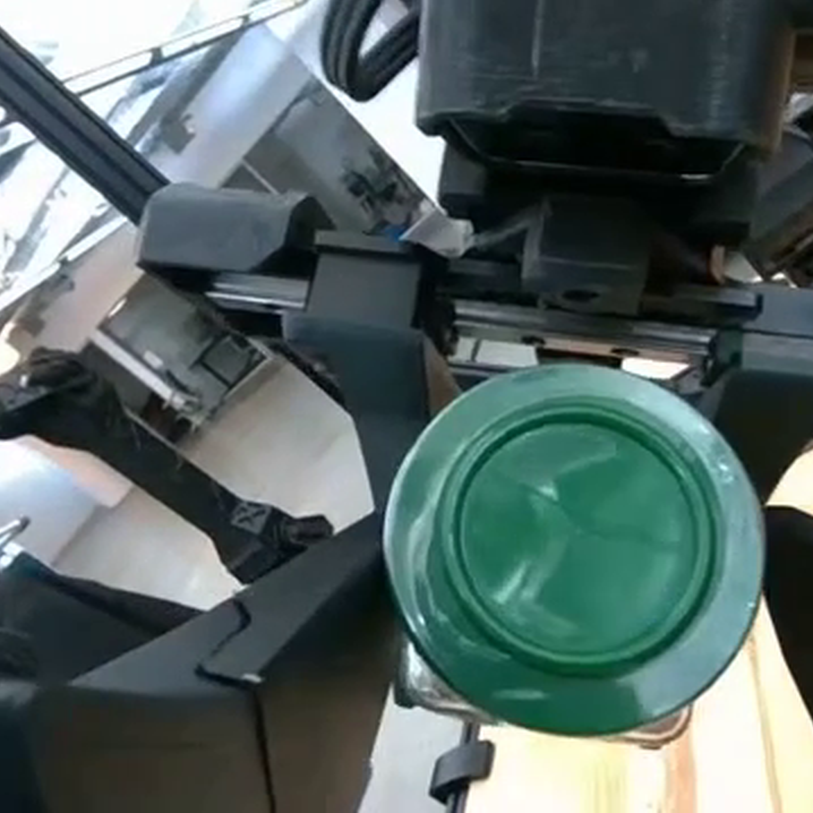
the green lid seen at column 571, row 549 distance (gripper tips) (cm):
2.9
